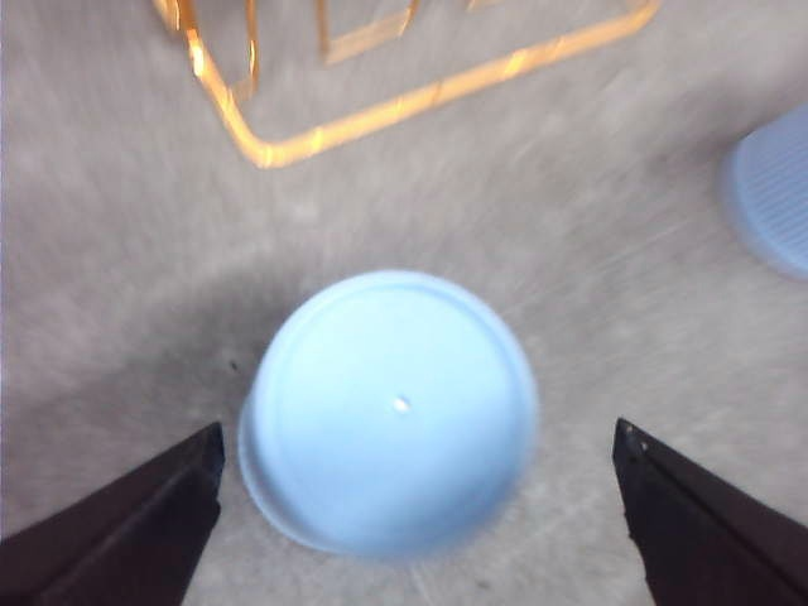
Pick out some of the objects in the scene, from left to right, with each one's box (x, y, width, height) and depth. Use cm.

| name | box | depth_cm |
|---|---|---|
| gold wire rack | [154, 0, 505, 168] | 29.4 |
| light blue plastic cup | [239, 271, 299, 287] | 11.3 |
| light blue plastic cup | [723, 105, 85, 174] | 26.8 |

